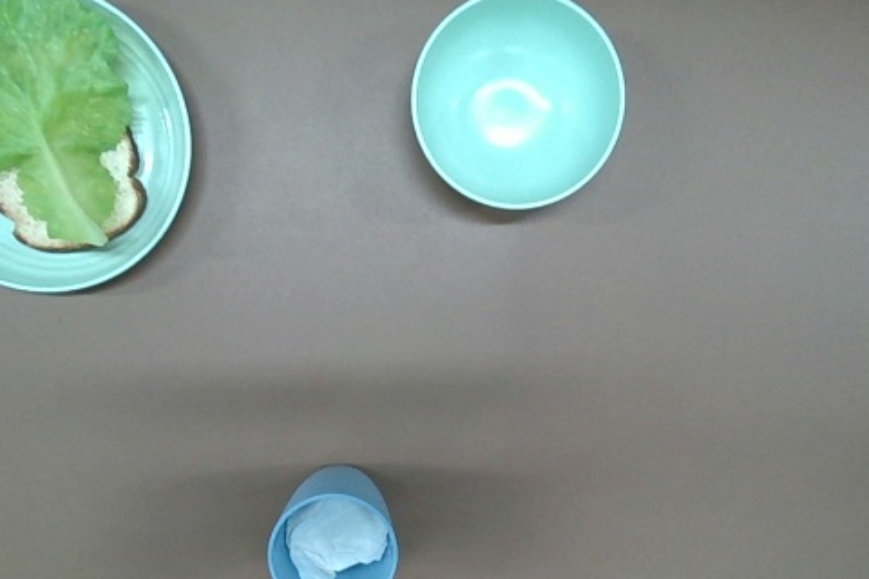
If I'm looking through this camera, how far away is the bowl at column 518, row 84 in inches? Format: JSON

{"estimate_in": 18.8}

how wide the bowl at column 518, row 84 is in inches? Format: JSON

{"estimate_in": 5.3}

